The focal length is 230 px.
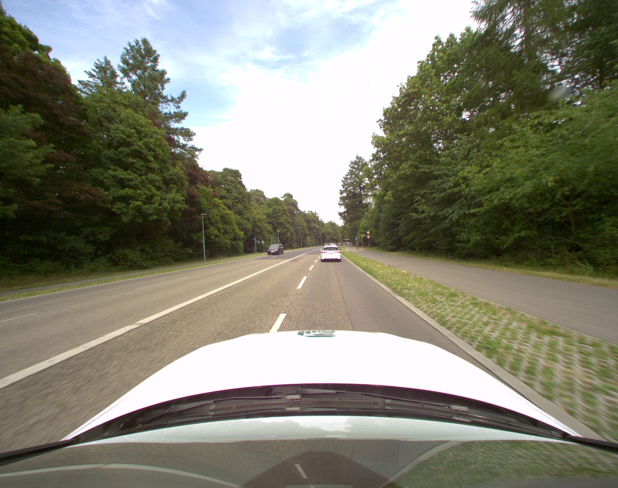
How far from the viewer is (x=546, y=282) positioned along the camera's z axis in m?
7.26

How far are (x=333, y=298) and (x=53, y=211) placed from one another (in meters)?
16.8

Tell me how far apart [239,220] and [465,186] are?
34.8 metres

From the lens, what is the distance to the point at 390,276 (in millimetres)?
9999

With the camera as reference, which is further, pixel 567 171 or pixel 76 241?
pixel 76 241

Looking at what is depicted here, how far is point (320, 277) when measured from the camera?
35.1 feet

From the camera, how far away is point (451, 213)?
16369 mm

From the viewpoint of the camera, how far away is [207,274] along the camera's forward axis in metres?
12.6

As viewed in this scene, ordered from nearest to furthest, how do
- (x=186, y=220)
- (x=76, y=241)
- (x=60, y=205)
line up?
1. (x=60, y=205)
2. (x=76, y=241)
3. (x=186, y=220)

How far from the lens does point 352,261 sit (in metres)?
20.3

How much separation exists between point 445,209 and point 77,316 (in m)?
17.3

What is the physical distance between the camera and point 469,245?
13228mm

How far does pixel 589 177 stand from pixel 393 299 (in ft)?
27.7

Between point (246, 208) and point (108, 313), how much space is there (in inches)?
1657

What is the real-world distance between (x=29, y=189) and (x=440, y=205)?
27.0 metres

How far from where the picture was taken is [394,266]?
1410 centimetres

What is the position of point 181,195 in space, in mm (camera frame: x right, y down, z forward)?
(-11596, -4108, 20360)

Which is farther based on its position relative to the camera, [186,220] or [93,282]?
[186,220]

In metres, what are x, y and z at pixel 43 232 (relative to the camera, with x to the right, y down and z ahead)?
(-16.26, -0.58, 13.92)

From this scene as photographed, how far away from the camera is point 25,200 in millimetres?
12384

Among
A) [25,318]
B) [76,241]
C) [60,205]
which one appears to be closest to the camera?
[25,318]

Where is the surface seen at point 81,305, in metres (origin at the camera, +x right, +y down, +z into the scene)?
(-6.19, 1.65, 6.17)

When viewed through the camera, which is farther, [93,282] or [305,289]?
[93,282]
